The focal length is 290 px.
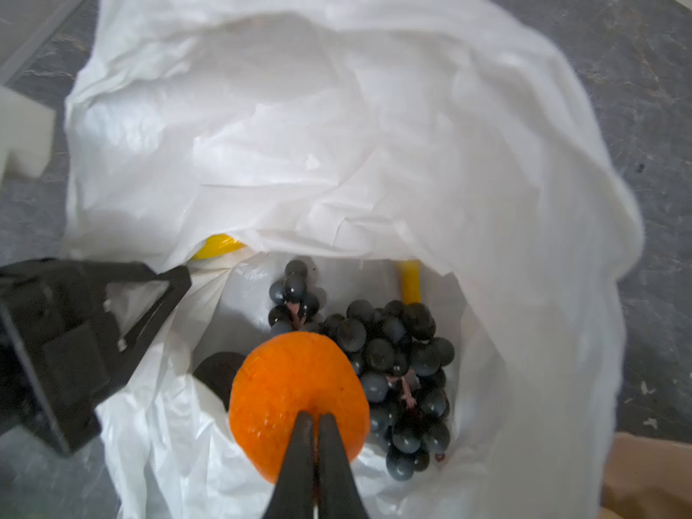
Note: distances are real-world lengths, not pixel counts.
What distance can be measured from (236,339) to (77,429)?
0.122 metres

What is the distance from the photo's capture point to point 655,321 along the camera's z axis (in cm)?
27.1

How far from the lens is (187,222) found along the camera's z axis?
150mm

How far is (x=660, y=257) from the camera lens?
28.1cm

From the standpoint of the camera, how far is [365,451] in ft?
0.674

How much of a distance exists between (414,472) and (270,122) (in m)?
0.214

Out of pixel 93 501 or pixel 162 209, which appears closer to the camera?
pixel 162 209

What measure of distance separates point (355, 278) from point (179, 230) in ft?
0.452

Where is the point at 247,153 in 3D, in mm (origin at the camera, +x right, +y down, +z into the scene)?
(-46, -46, 130)

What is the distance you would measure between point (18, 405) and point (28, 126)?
0.343ft

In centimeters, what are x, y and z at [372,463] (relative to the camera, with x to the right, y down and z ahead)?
(1.7, 13.3, 20.5)

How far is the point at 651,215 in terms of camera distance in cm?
28.6

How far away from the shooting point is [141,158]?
0.400 ft

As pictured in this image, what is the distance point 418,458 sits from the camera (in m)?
0.193

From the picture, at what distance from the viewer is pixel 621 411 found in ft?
0.838

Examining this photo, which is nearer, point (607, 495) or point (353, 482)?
point (353, 482)

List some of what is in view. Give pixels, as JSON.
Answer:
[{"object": "bag", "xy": [325, 134]}]

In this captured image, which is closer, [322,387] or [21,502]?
[322,387]
